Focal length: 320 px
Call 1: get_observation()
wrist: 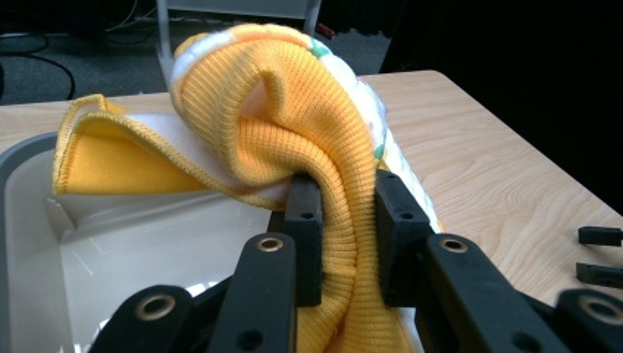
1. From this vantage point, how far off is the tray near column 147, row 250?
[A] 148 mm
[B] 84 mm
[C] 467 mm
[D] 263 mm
[D]
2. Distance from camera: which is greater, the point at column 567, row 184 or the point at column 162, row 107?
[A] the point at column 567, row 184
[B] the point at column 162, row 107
[A]
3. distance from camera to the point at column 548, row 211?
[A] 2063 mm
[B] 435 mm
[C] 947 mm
[B]
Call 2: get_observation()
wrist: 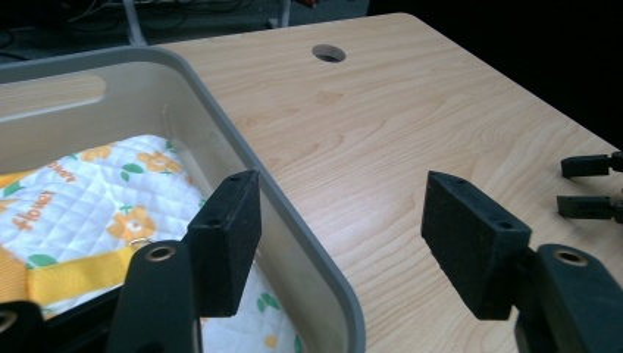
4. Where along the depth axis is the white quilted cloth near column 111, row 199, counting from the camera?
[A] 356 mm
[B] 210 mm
[B]
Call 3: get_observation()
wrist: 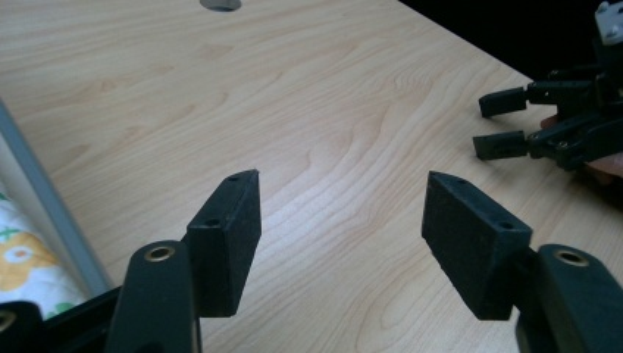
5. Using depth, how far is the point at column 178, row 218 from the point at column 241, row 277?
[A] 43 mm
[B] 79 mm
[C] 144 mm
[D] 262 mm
[C]
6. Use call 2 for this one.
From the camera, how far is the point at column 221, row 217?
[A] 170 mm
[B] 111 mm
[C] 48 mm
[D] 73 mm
[D]
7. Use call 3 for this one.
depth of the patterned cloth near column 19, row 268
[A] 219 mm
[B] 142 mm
[B]
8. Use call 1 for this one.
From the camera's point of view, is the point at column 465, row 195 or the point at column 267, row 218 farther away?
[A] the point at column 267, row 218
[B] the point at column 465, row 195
[B]
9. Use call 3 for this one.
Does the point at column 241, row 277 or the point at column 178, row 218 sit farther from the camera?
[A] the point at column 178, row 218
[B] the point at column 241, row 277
[A]
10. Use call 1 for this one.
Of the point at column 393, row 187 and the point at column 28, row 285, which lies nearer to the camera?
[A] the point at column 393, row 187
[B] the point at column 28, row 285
[A]
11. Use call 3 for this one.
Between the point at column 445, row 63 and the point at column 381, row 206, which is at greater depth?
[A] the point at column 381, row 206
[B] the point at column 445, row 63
[B]
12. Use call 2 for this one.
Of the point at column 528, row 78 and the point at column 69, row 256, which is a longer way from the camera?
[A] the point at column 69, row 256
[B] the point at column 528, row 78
[B]
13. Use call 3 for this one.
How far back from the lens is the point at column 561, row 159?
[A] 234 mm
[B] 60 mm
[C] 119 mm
[A]
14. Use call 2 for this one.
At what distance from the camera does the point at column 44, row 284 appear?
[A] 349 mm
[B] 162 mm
[B]
